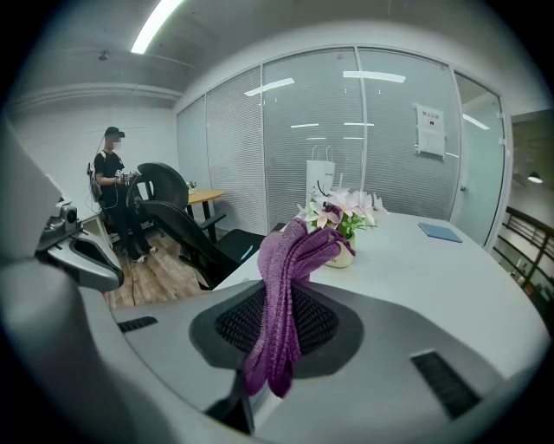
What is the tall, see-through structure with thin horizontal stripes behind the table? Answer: It is a glass partition wall.
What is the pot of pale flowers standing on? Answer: The white table.
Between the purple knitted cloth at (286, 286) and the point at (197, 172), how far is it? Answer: About 271.5 cm
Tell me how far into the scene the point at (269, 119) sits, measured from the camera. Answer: About 136.0 cm
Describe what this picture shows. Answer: A wide-angle view of an office shows a purple cloth hanging in front of a white table with flowers, with chairs and a person standing in the background.
